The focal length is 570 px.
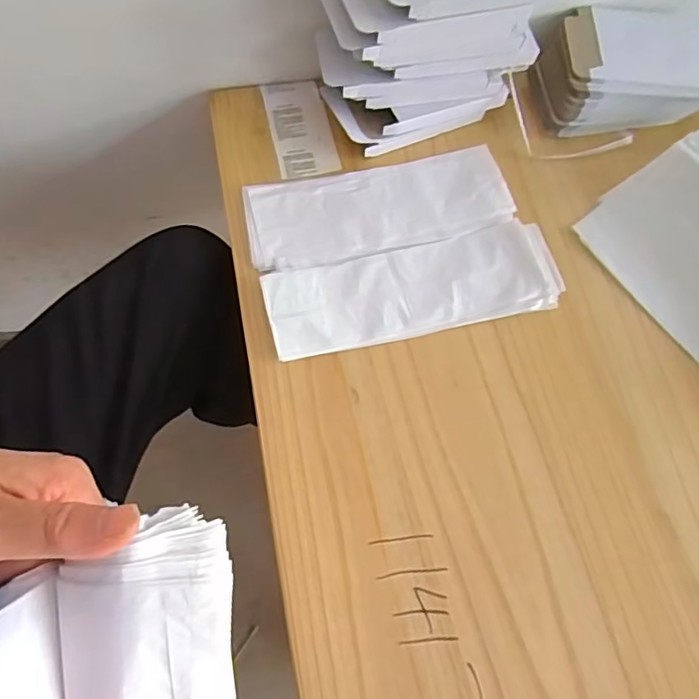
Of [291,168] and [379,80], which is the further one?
[291,168]

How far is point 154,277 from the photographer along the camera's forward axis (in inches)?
19.66

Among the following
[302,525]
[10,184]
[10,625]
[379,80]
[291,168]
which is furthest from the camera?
[10,184]

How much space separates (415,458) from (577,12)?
0.47 metres

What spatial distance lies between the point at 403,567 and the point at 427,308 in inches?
8.08

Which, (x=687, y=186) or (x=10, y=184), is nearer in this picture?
(x=687, y=186)

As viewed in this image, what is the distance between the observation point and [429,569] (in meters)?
0.43

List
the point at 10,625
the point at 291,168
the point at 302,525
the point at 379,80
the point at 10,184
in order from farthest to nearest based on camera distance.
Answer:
1. the point at 10,184
2. the point at 291,168
3. the point at 379,80
4. the point at 302,525
5. the point at 10,625

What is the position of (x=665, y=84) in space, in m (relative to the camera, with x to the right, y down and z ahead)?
(0.304, -0.256, 0.533)

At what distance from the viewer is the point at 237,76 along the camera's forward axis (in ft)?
1.79

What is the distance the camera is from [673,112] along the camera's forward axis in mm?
558

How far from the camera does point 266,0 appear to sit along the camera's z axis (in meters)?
0.47

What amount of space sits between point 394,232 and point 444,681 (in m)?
0.35

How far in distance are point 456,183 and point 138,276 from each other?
30.9 cm

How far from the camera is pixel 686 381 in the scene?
50.0 centimetres

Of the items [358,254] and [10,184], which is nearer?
[358,254]

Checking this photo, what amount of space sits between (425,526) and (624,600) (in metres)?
0.15

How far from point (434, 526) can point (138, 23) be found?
0.49 metres

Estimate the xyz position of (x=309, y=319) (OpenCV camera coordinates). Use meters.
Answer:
(-0.035, -0.027, 0.480)

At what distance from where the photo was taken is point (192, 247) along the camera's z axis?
0.52 meters

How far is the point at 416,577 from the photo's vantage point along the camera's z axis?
1.410ft

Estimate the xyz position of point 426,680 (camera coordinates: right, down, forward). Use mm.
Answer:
(51, 221, 408)

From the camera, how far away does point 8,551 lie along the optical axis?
0.21 m
